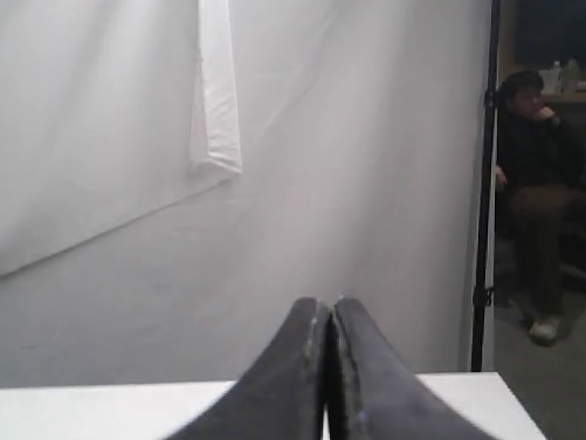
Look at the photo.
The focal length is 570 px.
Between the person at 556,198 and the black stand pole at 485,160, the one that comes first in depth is the black stand pole.
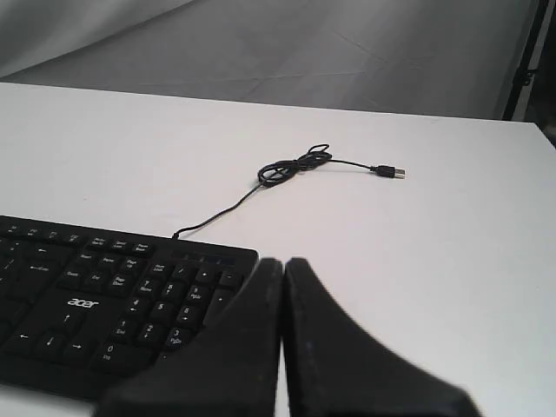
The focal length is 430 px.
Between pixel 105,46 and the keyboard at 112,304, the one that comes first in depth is the keyboard at 112,304.
